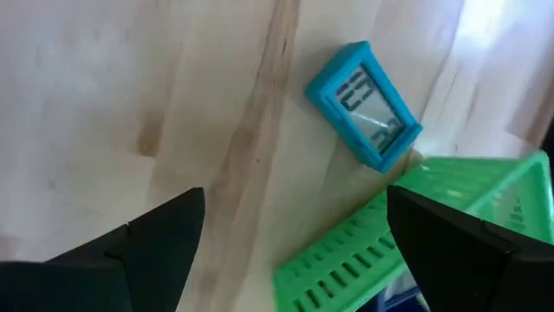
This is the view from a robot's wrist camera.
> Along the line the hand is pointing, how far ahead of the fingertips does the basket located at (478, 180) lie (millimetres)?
26mm
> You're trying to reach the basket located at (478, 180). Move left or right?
Right
